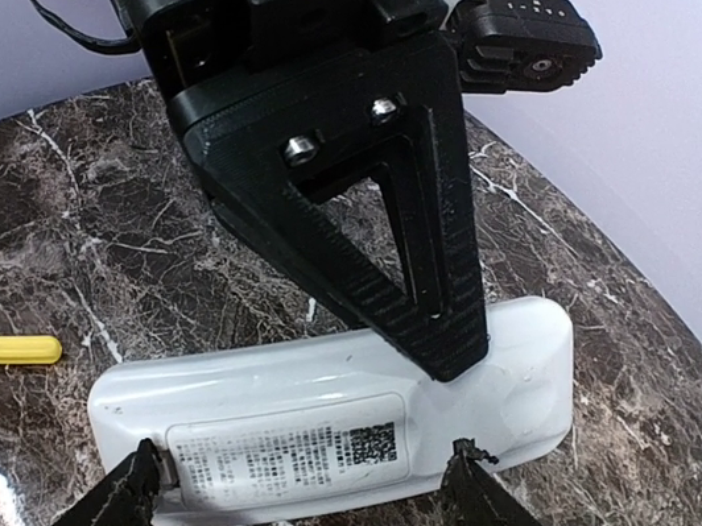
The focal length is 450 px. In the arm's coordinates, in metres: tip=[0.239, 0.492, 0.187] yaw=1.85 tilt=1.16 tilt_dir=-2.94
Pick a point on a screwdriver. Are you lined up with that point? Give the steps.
Screwdriver: at (38, 348)
Where the gripper would land if it went straight down: (296, 482)
Error right in the image ≈ -0.145 m
Error up in the image ≈ 0.098 m
Image right, in the arm's axes = (cos(yaw), sin(yaw)) = (cos(1.85), sin(1.85)) = (-0.276, 0.961)
Image up, in the arm's axes = (-sin(yaw), cos(yaw)) = (-0.961, -0.276)
Move = error right × image right + error up × image up = -0.145 × (-0.276, 0.961) + 0.098 × (-0.961, -0.276) = (-0.054, -0.166) m
New position = tip + move = (0.239, 0.492) + (-0.054, -0.166) = (0.185, 0.326) m
Distance to move = √((-0.054)² + (-0.166)²) = 0.175 m
Lined up (within 0.02 m)? 0.175 ≥ 0.02, so no
